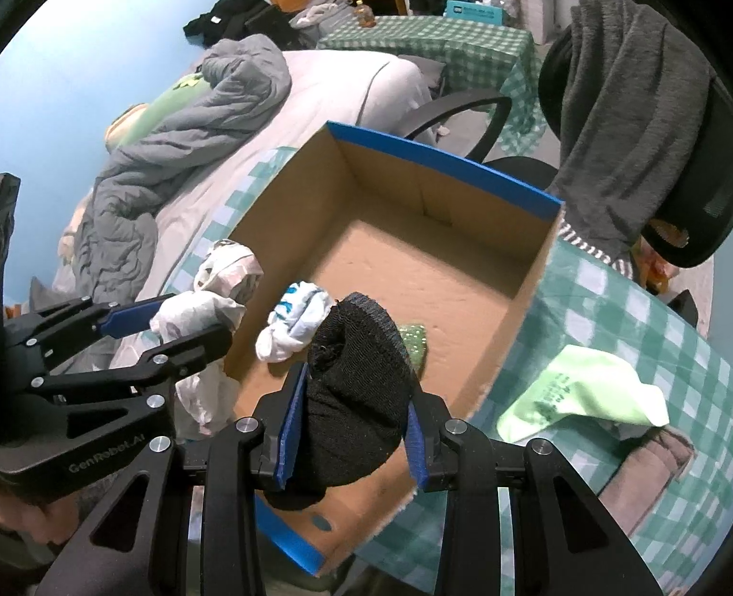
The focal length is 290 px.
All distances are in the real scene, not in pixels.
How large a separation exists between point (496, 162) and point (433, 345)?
1.669ft

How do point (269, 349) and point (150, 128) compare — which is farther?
point (150, 128)

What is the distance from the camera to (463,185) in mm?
218

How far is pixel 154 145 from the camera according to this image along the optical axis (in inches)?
28.69

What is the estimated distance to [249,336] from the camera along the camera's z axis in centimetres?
30.8

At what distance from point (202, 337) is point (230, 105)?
3.116ft

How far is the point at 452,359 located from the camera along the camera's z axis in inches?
10.12

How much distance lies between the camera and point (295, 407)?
8.6 cm

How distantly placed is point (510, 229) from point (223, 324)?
0.227 metres

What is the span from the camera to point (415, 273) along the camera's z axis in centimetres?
29.2

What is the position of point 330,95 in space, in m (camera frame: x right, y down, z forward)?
(-0.112, -0.685, 0.821)

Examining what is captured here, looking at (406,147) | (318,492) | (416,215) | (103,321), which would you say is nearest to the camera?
(318,492)

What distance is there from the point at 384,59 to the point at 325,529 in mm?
1284

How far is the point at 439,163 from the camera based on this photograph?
21.2 cm

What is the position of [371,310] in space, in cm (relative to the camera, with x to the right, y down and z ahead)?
(0.2, 0.4, 9.5)

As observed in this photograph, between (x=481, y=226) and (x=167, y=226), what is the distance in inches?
40.52

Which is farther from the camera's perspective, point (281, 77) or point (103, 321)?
point (281, 77)

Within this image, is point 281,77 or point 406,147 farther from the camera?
point 281,77

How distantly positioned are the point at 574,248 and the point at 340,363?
0.289 m

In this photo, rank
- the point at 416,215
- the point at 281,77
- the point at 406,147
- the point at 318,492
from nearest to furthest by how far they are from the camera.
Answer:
1. the point at 318,492
2. the point at 406,147
3. the point at 416,215
4. the point at 281,77

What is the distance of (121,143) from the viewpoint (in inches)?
37.04

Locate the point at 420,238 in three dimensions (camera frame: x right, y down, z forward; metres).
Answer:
(0.057, -0.063, 0.302)

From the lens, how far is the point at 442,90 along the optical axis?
1113mm
